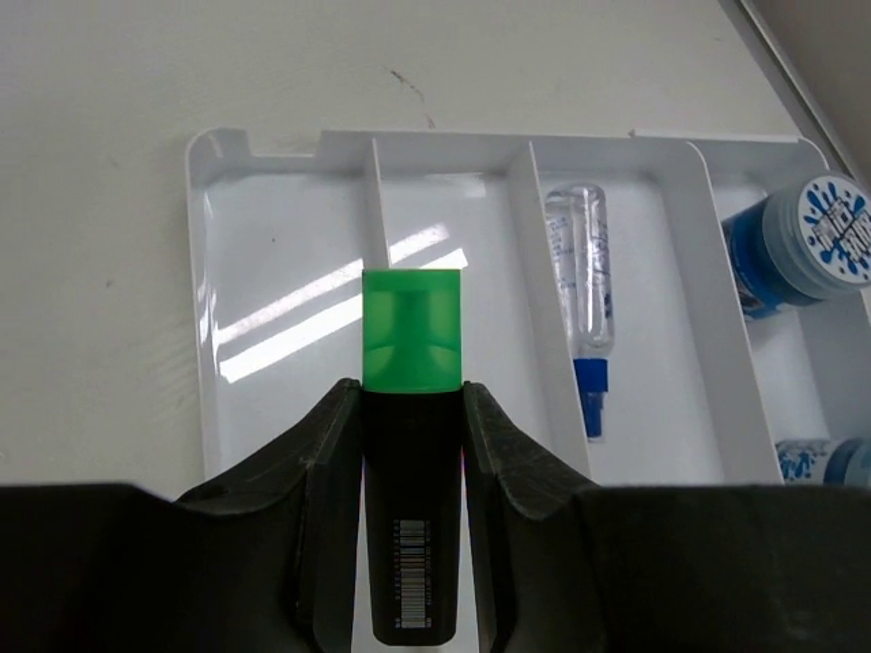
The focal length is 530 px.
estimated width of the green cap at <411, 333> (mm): 25
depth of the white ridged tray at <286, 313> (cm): 24.5
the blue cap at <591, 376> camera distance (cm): 25.3
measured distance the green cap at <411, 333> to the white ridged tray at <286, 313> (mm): 129
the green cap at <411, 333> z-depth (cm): 13.3
